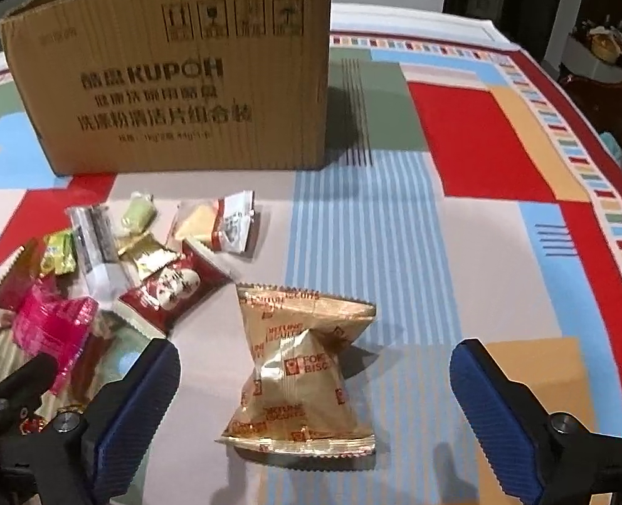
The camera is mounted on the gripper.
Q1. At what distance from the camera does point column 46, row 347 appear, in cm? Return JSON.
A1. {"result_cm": 16.2}

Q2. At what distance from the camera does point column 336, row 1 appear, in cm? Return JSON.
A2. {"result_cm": 116.9}

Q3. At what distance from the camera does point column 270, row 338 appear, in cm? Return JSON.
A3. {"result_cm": 16.2}

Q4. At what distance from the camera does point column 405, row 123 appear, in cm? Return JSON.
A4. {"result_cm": 32.5}

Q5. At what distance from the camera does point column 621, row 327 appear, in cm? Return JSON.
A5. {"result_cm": 19.4}

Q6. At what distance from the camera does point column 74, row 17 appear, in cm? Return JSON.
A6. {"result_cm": 17.1}

